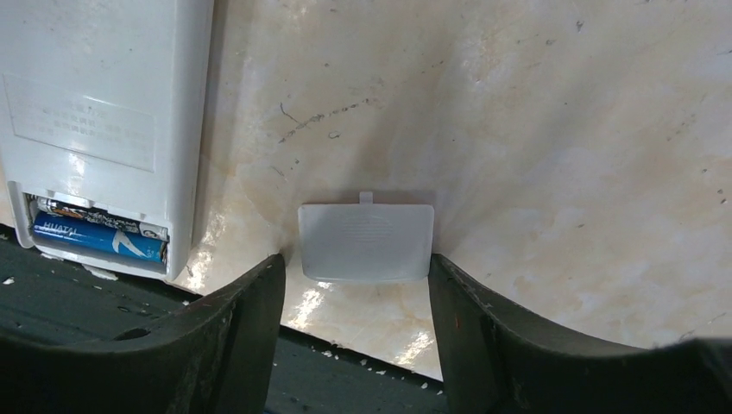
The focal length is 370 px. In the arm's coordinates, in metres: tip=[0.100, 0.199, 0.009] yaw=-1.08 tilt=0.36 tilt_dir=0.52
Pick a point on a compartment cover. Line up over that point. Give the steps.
Compartment cover: pixel (366, 242)
Where the gripper would land: (356, 261)
Offset right in the image ~ 0.004 m
Offset up in the image ~ 0.012 m
Image right, in the arm's axes = (cos(yaw), sin(yaw)) = (cos(-1.08), sin(-1.08)) = (0.471, -0.882)
Image up, in the arm's axes = (-sin(yaw), cos(yaw)) = (0.882, 0.471)
Move = offset right * image right + offset up * image up = 0.004 * (0.471, -0.882) + 0.012 * (0.882, 0.471) = (0.012, 0.002) m
Target = tip + move = (0.100, 0.199) + (0.012, 0.002) = (0.112, 0.201) m
Distance to move = sqrt(0.012**2 + 0.002**2) = 0.012 m
Lined up to begin with (within 0.02 m)? 0.012 < 0.02, so yes
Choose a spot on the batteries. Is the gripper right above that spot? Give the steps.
Batteries: pixel (98, 237)
Where the gripper would land: (356, 261)
Offset right in the image ~ -0.089 m
Offset up in the image ~ 0.017 m
Image right, in the arm's axes = (cos(yaw), sin(yaw)) = (cos(-1.08), sin(-1.08)) = (0.471, -0.882)
Image up, in the arm's axes = (-sin(yaw), cos(yaw)) = (0.882, 0.471)
Move = offset right * image right + offset up * image up = -0.089 * (0.471, -0.882) + 0.017 * (0.882, 0.471) = (-0.027, 0.087) m
Target = tip + move = (0.100, 0.199) + (-0.027, 0.087) = (0.073, 0.286) m
Distance to move = sqrt((-0.027)**2 + 0.087**2) = 0.091 m
Lined up (within 0.02 m)? 0.091 >= 0.02, so no
